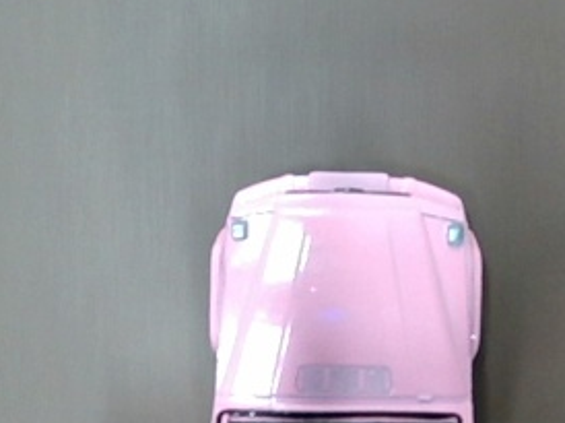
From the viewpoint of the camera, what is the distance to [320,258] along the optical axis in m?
0.14

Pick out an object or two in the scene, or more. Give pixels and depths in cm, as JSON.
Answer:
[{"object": "jeep", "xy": [343, 324], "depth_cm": 14.1}]

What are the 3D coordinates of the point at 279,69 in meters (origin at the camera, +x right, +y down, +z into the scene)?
(0.000, -0.030, 0.171)

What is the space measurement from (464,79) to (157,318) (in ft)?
0.27

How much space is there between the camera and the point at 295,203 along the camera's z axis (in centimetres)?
14.4

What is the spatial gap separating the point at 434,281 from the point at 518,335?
0.04 m

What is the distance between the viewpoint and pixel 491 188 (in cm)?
16.6

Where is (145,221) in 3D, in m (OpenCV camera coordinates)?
(-0.028, 0.002, 0.174)

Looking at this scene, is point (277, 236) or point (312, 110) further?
point (312, 110)

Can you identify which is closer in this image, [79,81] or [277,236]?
[277,236]

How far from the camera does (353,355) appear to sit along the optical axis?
140 mm

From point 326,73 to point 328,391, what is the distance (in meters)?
0.07

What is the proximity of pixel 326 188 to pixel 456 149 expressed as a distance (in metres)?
0.03

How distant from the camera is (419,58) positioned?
0.549 ft

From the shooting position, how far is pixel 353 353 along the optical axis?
14.0cm

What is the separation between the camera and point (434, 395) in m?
0.14

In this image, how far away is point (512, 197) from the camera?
165 mm
